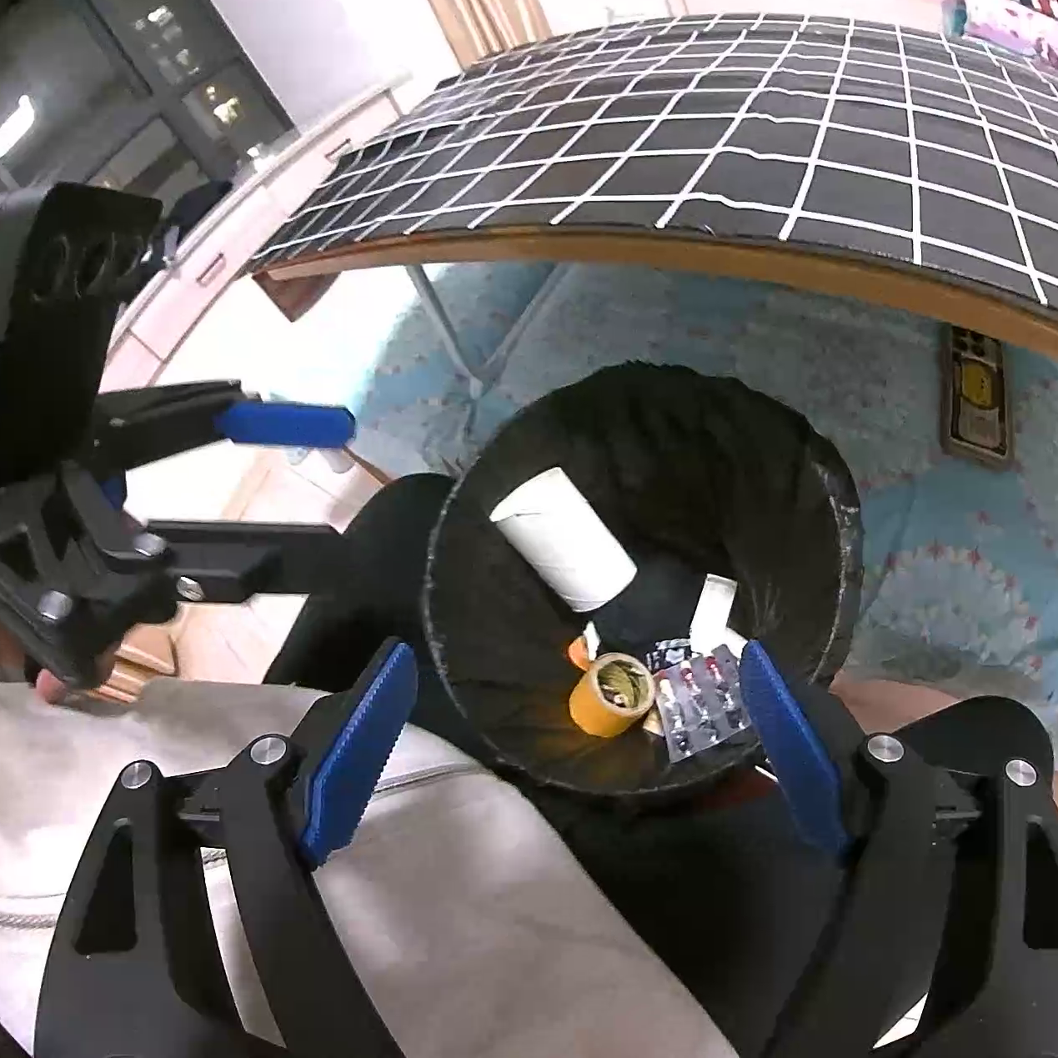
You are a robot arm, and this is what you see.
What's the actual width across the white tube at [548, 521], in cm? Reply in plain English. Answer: Best guess: 5.3 cm.
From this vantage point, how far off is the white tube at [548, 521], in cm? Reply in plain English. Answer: 31.7 cm, roughly.
